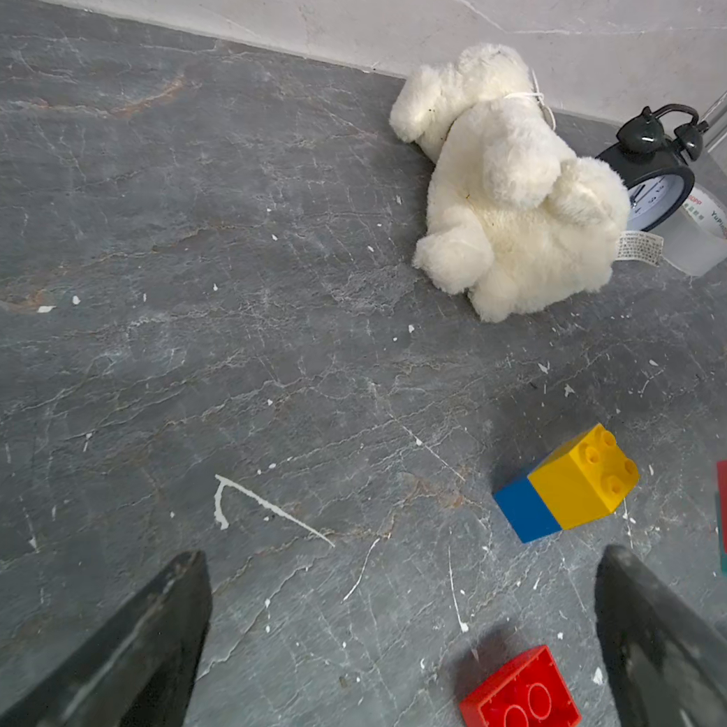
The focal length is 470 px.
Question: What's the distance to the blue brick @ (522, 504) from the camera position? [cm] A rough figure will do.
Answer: 27 centimetres

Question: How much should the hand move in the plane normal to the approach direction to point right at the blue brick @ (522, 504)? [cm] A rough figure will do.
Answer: right: 7 centimetres / down: 13 centimetres

